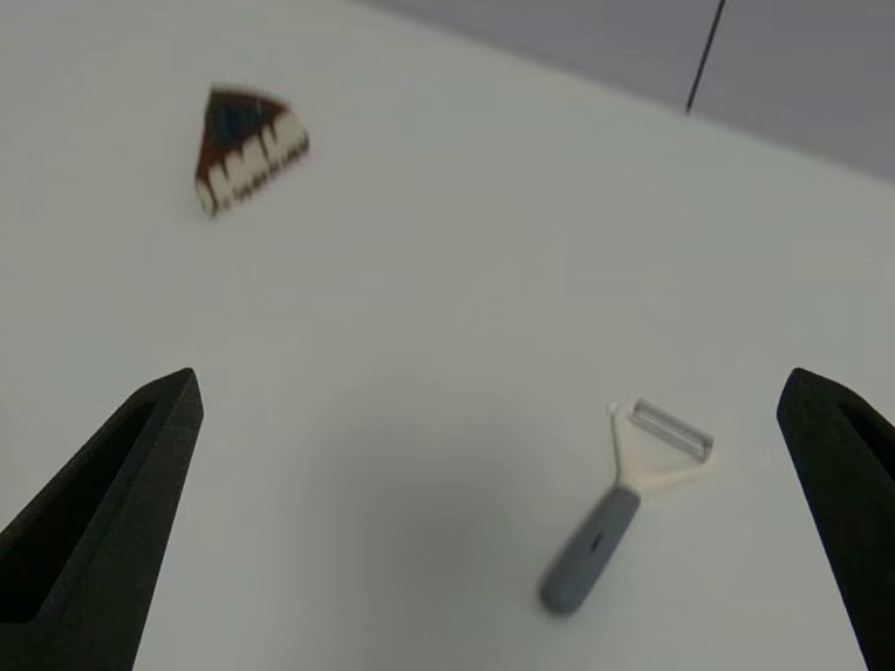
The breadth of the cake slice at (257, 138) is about 83 millimetres.
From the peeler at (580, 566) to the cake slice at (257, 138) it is 387 millimetres.
